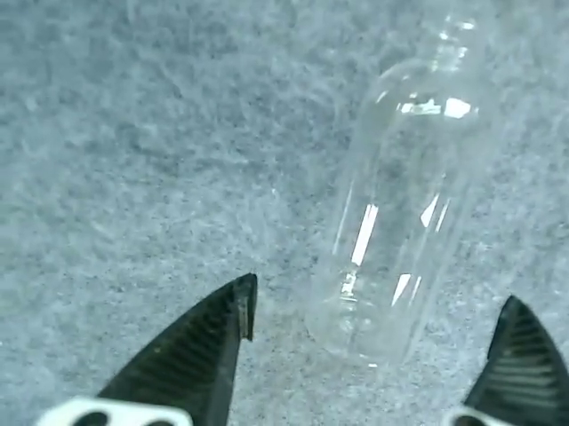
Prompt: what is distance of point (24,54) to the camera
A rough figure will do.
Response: Looks like 13 centimeters.

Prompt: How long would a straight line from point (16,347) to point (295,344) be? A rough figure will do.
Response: ~12 centimeters

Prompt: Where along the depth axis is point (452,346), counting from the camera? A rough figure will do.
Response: The depth is 17 centimeters.

